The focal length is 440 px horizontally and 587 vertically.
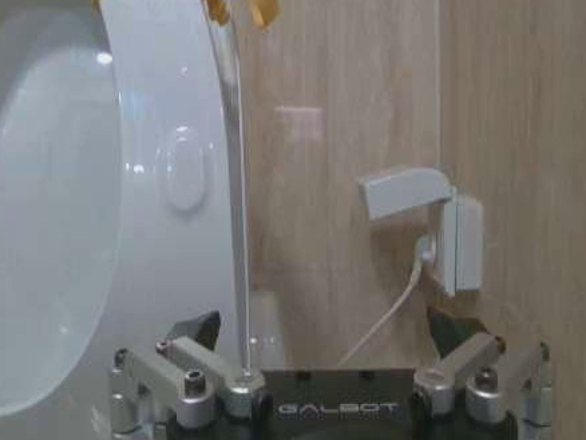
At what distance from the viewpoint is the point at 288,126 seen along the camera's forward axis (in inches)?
25.77

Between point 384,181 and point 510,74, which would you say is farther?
point 384,181

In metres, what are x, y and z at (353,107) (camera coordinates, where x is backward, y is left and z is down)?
(-0.658, -0.094, -0.131)

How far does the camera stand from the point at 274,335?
636mm

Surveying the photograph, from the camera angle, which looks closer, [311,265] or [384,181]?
[384,181]

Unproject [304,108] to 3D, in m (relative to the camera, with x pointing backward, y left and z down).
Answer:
(-0.655, -0.017, -0.128)

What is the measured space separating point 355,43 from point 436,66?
0.129m

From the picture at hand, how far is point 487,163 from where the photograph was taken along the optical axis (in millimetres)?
465

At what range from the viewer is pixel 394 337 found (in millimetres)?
655

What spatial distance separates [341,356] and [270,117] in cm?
29.3

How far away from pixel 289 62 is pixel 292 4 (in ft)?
0.224

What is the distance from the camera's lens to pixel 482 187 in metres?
0.479

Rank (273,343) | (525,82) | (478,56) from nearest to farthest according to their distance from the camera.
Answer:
(525,82) → (478,56) → (273,343)

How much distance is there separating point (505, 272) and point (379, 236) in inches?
9.50

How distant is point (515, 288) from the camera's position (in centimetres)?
41.6

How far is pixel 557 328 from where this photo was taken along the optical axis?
35.0cm

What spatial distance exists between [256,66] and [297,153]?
118 millimetres

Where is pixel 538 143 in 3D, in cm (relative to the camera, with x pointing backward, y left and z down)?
(-36.6, -21.6, -5.0)

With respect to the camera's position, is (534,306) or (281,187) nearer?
(534,306)

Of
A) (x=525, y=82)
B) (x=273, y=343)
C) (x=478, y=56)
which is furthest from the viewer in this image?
(x=273, y=343)

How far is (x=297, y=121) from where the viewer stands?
0.655m

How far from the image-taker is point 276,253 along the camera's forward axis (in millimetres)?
653

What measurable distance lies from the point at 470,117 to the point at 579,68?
7.70 inches
